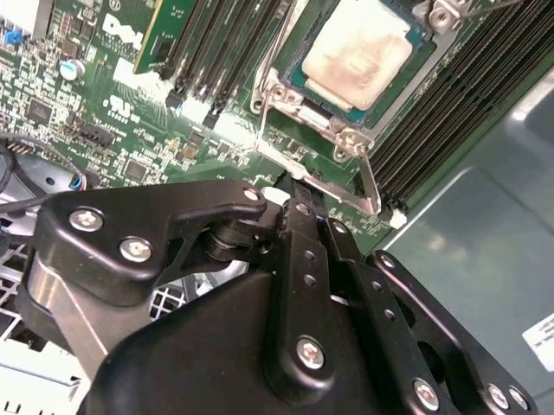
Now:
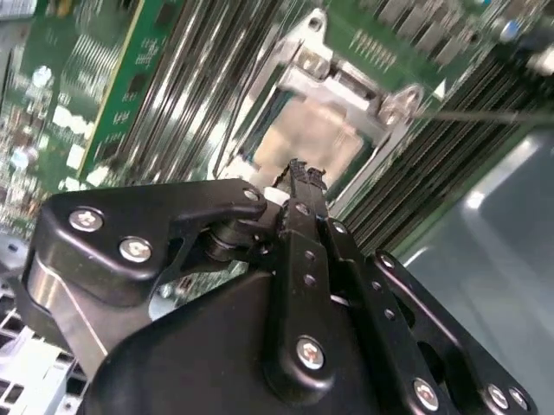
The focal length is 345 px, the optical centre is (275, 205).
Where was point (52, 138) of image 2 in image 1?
[100, 50]
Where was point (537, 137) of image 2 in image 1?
out of view
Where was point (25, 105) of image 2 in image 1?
[75, 11]
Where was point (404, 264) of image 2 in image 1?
[445, 188]
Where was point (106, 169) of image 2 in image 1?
[156, 75]
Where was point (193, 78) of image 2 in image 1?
out of view
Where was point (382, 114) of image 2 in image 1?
[432, 16]
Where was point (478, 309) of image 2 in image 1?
[532, 208]
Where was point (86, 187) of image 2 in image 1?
[130, 105]
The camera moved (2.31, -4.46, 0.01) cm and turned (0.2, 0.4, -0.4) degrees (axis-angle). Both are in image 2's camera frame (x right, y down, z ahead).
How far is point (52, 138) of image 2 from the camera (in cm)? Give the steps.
In image 1: (100, 50)
Lens distortion: small
With the camera's turn undone = (100, 50) rotated by (-0.2, -0.4, 0.4) degrees = (98, 50)
Shift in y = 50 − 138 = -88 px
Pixels from centre = 50 − 205 = -155 px
Depth = (focal length × move down − pixels from centre × move ahead) ÷ shift = (345 × (-4.46) − (-155) × 0.01) ÷ (-88) = (-1538.7 − (-1.55)) ÷ (-88) = -1537.15 ÷ (-88) = 17.5 cm
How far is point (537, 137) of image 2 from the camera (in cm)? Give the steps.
In image 1: out of view, so can't triangulate
Depth by eye ≈ 16.8 cm
